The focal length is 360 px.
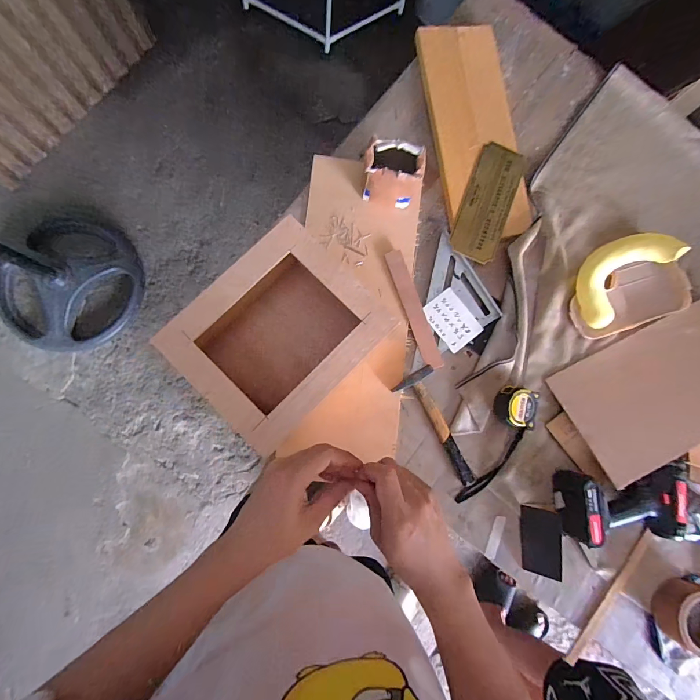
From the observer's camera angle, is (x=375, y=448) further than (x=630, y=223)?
No

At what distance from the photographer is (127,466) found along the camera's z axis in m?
1.251

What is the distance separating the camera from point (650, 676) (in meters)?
0.615

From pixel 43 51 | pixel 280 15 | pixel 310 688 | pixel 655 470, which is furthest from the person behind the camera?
pixel 280 15

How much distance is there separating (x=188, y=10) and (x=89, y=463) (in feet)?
5.891

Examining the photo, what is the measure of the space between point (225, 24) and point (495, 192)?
1614mm

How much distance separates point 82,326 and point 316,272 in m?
1.184

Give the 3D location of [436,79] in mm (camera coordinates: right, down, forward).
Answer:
(160, -500, 672)

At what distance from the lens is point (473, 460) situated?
0.613m

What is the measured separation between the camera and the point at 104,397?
4.185 feet

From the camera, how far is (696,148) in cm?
70.0

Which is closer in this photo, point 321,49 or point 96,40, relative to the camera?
point 96,40

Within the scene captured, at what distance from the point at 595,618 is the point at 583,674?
1.055 ft

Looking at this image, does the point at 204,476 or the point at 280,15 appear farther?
the point at 280,15

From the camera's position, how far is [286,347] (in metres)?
0.589

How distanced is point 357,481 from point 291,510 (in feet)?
0.237

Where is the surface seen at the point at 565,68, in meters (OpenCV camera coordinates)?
(0.424, -0.554, 0.716)

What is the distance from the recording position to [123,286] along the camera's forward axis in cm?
129.6

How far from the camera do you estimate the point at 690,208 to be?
0.717 metres

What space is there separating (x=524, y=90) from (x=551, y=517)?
0.788 m

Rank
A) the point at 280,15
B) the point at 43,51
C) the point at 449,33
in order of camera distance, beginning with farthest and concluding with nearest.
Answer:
the point at 280,15 > the point at 43,51 > the point at 449,33

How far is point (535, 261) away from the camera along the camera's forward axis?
0.659m

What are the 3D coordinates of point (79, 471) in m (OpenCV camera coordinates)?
(-0.927, 0.417, 1.243)
